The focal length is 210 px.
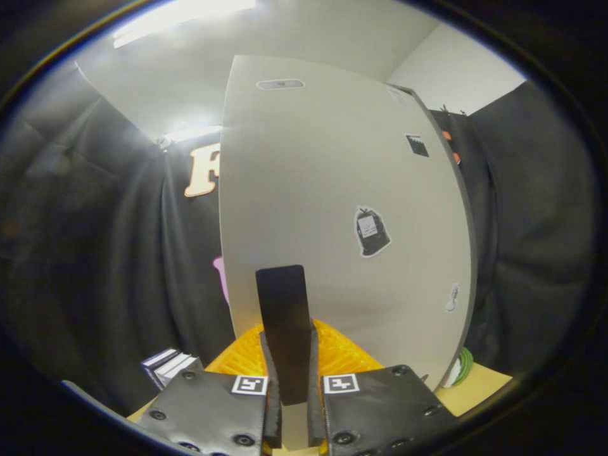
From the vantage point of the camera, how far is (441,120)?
2.553 ft

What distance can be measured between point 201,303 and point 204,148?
0.829m

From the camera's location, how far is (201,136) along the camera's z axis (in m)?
0.918

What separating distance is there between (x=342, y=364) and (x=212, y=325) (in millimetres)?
866

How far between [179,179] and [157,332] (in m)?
0.806

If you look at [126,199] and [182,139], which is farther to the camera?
[182,139]

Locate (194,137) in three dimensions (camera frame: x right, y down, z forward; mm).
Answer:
(-590, -579, 918)

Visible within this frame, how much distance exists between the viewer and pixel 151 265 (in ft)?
2.298

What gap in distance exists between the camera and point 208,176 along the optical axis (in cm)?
82.8

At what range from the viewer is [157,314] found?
0.640 meters

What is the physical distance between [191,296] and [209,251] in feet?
0.816

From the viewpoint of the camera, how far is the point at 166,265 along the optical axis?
2.503 ft

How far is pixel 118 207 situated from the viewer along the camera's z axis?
0.537 metres

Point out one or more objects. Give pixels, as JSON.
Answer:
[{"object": "shoe cabinet door", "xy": [328, 190]}, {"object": "ribbed mat", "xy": [341, 354]}]

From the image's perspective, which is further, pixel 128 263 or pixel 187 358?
pixel 128 263

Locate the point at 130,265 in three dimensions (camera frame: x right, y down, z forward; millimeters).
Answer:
(-670, 160, 585)

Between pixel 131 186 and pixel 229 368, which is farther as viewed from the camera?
pixel 131 186

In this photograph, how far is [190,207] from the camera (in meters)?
0.819
